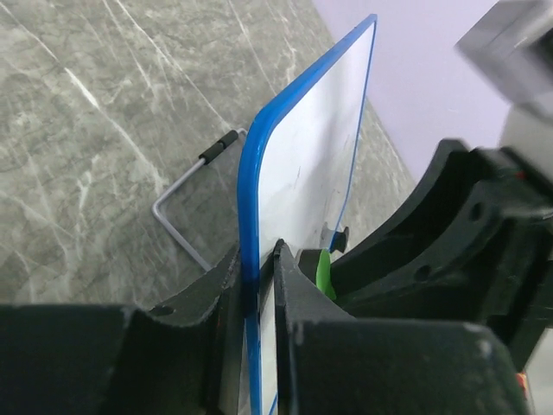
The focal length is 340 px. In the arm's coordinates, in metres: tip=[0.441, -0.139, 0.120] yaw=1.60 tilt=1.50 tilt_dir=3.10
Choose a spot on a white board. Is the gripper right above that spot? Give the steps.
White board: pixel (298, 153)
Going straight down, the gripper lands at: (261, 249)
Offset right in the image ≈ -0.012 m (measured in the arm's xy plane; from this camera angle, the point appears right of the landing spot)
Offset up in the image ≈ 0.027 m
Image right, in the arm's axes = (cos(yaw), sin(yaw)) = (cos(1.60), sin(1.60)) = (-0.029, 1.000)
Image up, in the arm's axes = (-sin(yaw), cos(yaw)) = (-1.000, -0.029)
Move = offset right × image right + offset up × image up = -0.012 × (-0.029, 1.000) + 0.027 × (-1.000, -0.029) = (-0.027, -0.013) m
Target = tip + move = (0.441, -0.139) + (-0.027, -0.013) = (0.414, -0.152) m
Length of the move = √((-0.027)² + (-0.013)²) = 0.030 m
Lined up (within 0.02 m)? 0.030 ≥ 0.02, so no
